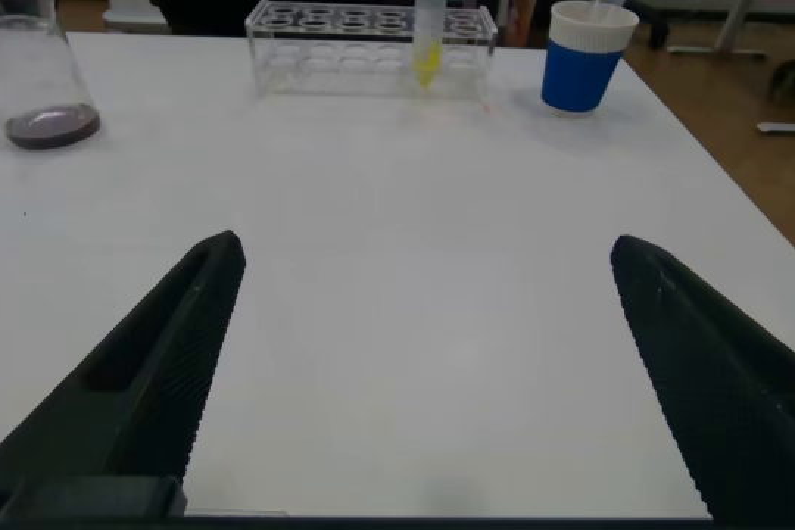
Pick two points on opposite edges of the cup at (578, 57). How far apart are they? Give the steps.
Real span ≈ 6.4 cm
Edge pixels: (547, 54), (618, 62)
Span in the image = √((618 - 547)² + (62 - 54)²) = 71 px
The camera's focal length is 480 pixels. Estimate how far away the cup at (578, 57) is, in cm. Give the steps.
Depth = focal length × real span / span in the image = 480 × 6.4 / 71 = 43.3 cm
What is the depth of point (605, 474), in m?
0.23
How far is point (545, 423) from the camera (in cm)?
24.3
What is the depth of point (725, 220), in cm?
36.7
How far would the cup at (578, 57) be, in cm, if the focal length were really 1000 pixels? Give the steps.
Depth = focal length × real span / span in the image = 1000 × 6.4 / 71 = 90.1 cm
